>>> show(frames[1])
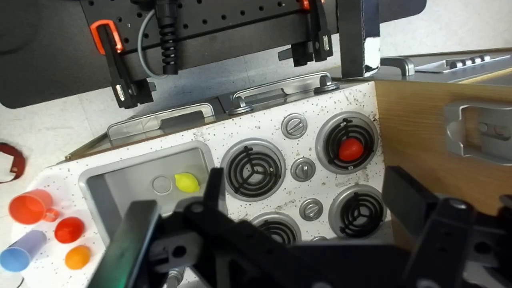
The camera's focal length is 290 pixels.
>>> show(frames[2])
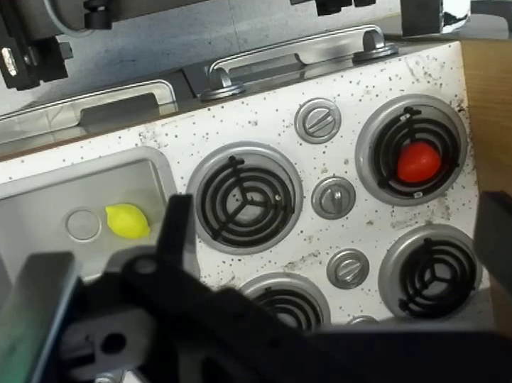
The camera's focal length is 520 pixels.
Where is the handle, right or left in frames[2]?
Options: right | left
left
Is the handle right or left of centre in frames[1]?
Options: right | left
left
